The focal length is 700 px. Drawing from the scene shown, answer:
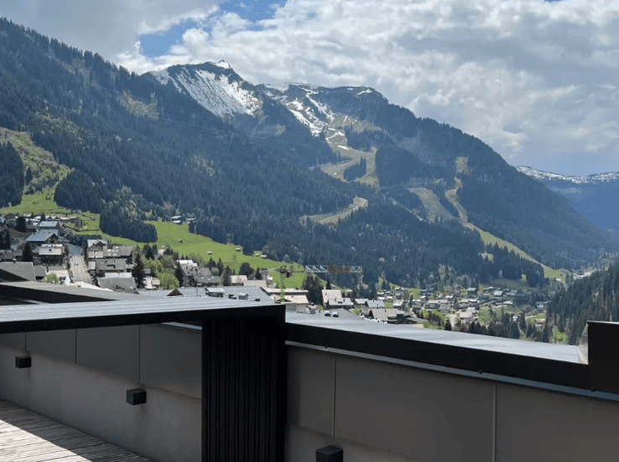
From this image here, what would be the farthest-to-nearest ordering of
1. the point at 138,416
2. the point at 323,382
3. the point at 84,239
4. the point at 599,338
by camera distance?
1. the point at 84,239
2. the point at 138,416
3. the point at 323,382
4. the point at 599,338

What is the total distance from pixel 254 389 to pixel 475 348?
1722 millimetres

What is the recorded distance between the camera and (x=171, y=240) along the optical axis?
65.2 m

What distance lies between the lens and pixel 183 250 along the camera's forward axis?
61562 mm

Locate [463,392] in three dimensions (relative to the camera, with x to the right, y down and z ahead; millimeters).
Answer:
(759, 793, 3354)

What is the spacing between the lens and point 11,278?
345 inches

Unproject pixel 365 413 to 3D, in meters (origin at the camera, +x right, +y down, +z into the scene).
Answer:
(0.32, 1.02, 3.85)

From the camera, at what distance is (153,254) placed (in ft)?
171

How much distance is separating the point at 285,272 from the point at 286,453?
6018 cm

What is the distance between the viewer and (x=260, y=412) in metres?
4.43

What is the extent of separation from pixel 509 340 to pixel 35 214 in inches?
2093

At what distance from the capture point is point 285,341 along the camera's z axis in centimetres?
437

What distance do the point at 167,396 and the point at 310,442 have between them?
5.78ft

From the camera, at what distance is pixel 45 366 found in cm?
736

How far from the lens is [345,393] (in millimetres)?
3976

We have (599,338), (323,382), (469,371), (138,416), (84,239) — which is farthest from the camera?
(84,239)

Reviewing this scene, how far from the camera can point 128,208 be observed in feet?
225

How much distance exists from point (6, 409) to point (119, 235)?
49705 millimetres

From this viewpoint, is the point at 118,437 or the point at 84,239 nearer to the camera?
the point at 118,437

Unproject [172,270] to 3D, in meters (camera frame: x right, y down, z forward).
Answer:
(-7.95, 2.35, 41.45)

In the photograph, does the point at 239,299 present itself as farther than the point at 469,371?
Yes

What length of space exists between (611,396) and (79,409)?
5.42 metres

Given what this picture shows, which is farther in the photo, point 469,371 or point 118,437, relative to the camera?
point 118,437
